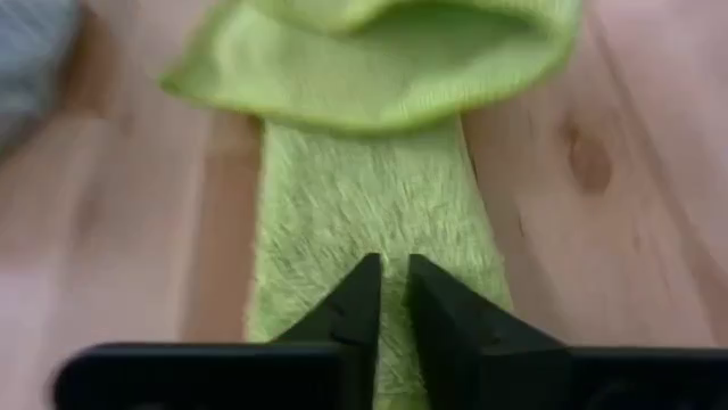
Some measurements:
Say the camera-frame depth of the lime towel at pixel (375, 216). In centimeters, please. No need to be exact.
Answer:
12 centimeters
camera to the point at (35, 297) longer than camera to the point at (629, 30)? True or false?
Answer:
false
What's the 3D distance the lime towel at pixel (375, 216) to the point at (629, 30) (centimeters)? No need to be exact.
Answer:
17 centimeters
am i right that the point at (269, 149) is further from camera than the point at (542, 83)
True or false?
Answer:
false
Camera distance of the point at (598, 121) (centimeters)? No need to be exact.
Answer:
16 centimeters
